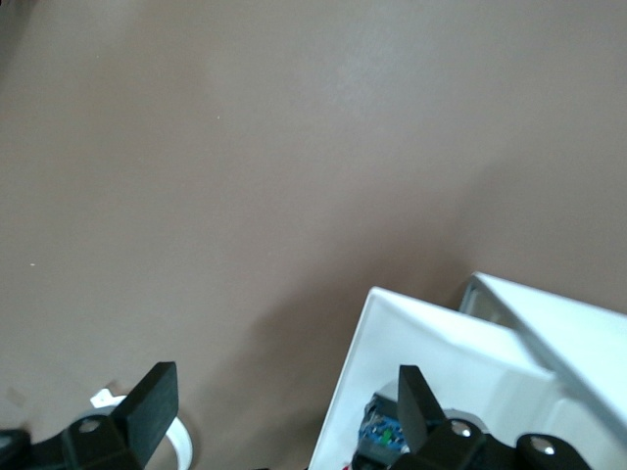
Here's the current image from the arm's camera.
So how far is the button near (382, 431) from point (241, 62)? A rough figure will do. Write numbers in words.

Thirty-eight centimetres.

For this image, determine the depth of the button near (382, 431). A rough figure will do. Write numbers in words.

Twenty-nine centimetres.

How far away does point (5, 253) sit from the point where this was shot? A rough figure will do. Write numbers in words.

Fifty-one centimetres.

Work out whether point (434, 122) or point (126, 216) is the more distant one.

Point (126, 216).

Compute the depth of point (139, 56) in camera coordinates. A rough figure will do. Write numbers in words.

Forty-two centimetres.

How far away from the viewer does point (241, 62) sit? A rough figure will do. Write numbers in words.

Forty-one centimetres.

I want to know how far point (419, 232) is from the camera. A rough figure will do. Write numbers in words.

Forty-three centimetres.

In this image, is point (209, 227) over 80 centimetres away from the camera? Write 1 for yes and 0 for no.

0

